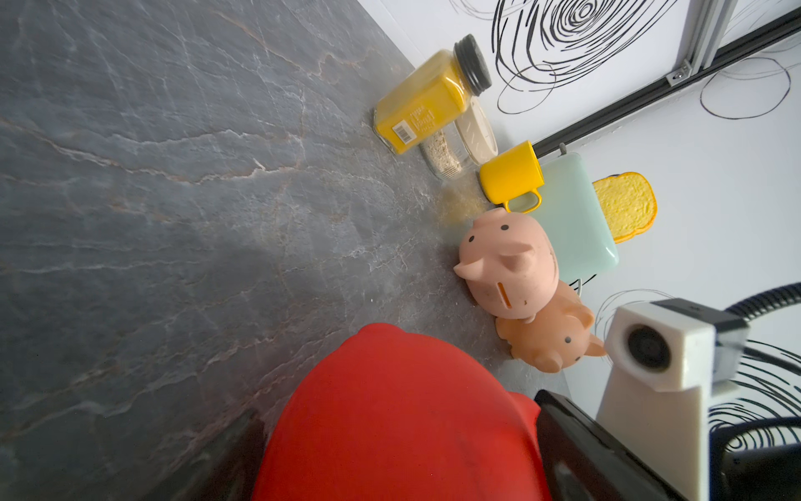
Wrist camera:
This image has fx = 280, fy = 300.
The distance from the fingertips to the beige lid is 12 inches.
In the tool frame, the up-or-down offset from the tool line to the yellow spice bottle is 4 inches up.
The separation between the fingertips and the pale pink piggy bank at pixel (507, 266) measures 9 inches.
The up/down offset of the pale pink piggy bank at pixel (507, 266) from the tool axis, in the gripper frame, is 2 inches down.
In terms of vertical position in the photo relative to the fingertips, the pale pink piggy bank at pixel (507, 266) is further up.
